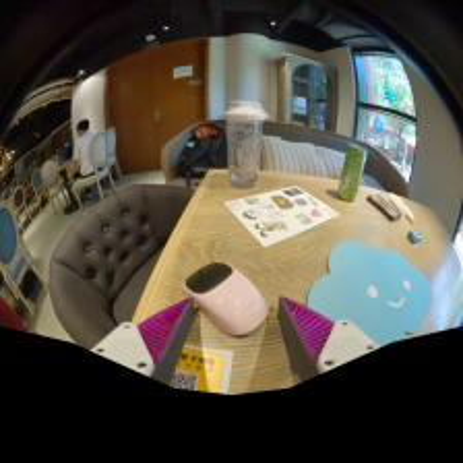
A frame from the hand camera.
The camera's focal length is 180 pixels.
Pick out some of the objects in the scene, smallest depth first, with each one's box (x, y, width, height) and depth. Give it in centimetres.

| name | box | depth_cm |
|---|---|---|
| yellow QR code card | [172, 345, 62, 48] | 13.7 |
| pink computer mouse | [184, 263, 85, 72] | 16.3 |
| clear plastic tumbler | [225, 101, 44, 87] | 33.2 |
| white sticker sheet | [225, 186, 114, 62] | 34.5 |
| green can | [339, 145, 27, 55] | 37.4 |
| brown tufted armchair | [50, 184, 144, 165] | 43.5 |
| striped cushion | [263, 136, 64, 42] | 108.9 |
| black backpack | [176, 124, 51, 60] | 115.3 |

